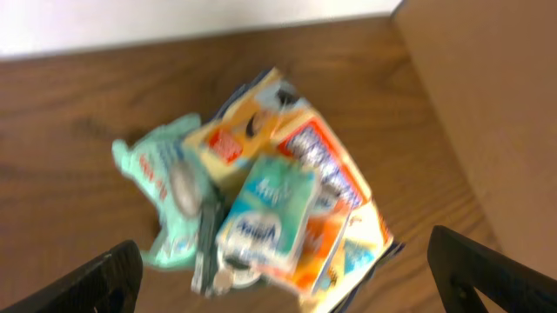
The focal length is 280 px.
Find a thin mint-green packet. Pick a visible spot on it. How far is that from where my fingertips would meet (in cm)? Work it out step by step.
Where the fingertips would meet: at (275, 258), depth ~ 9.5 cm
Thin mint-green packet: at (145, 161), depth ~ 21.7 cm
Forward = object depth - fingertip depth = 21.7 - 9.5 = 12.2 cm
Right of the fingertips ~ -10.0 cm
Down from the fingertips ~ -3.0 cm
Total distance = sqrt(forward**2 + right**2 + down**2) = sqrt(12.2**2 + (-10.0)**2 + (-3.0)**2) = 16.1 cm
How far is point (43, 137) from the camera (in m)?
0.233
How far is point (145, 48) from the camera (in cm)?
28.1
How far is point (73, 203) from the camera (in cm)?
22.7
